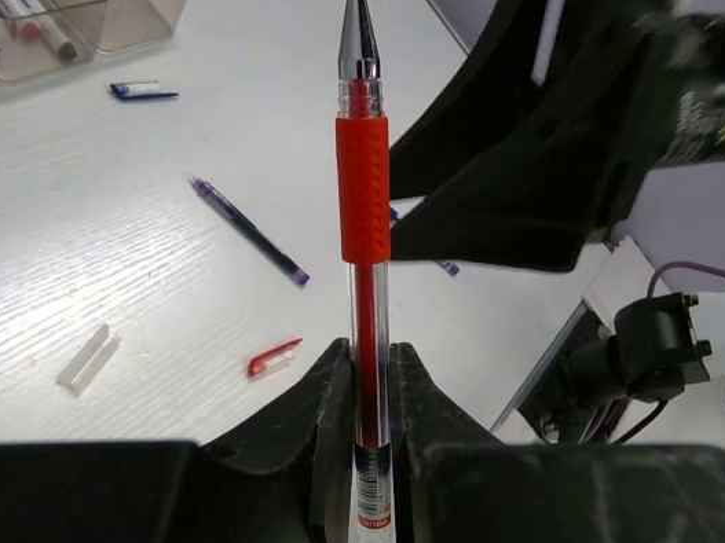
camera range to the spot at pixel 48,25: 36.3 cm
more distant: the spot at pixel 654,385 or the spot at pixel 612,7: the spot at pixel 654,385
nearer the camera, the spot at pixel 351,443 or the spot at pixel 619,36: the spot at pixel 351,443
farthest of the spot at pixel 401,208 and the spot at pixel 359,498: the spot at pixel 401,208
